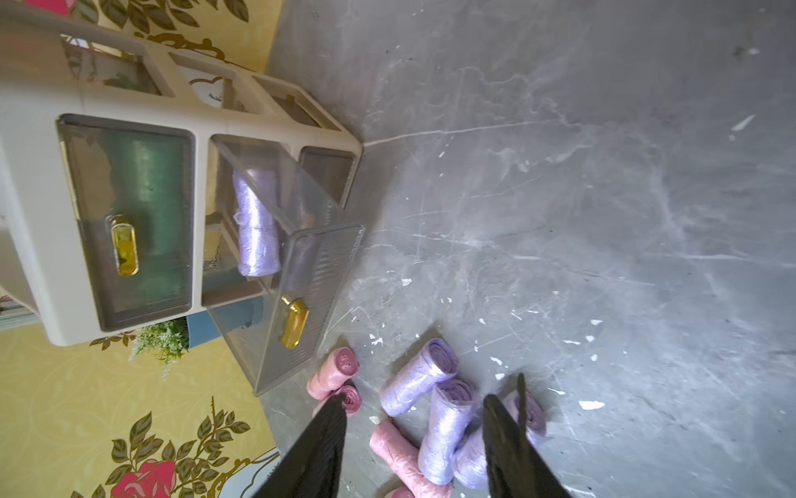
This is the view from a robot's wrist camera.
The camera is nine inches above the table.
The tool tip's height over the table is seven inches.
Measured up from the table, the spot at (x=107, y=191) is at eight inches.
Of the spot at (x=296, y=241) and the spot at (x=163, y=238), the spot at (x=296, y=241) is lower.
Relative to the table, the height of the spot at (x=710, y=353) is zero inches.
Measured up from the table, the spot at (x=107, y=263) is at nine inches.
